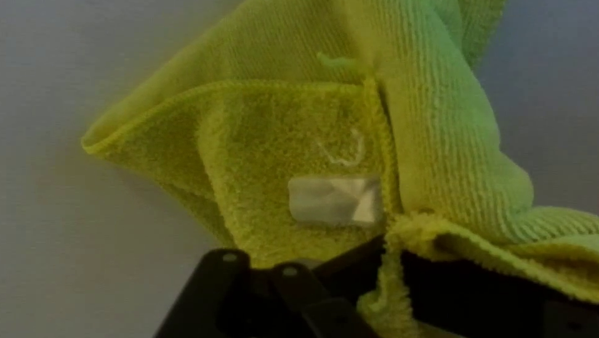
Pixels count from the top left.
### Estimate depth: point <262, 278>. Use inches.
4.7

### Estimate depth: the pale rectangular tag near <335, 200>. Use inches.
7.1

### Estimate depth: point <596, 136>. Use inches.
8.7

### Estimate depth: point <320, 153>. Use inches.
7.3

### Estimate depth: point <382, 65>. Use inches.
6.0

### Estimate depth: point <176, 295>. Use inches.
12.0

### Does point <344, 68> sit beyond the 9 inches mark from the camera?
no

